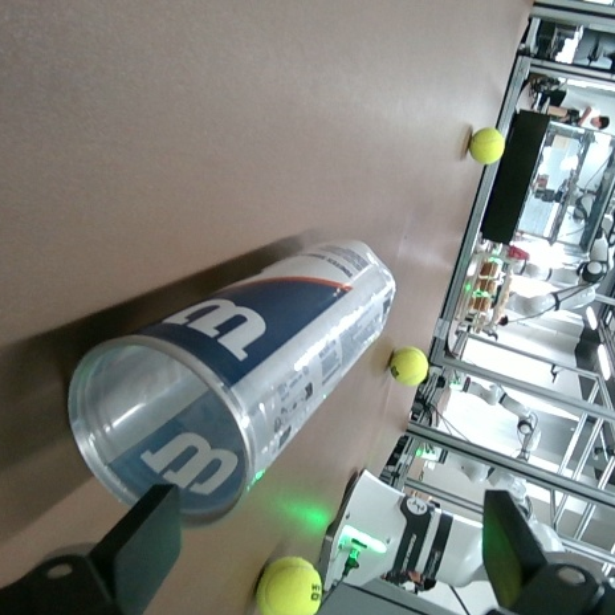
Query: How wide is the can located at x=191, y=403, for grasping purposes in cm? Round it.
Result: 7cm
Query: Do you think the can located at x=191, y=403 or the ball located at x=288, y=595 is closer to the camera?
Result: the can
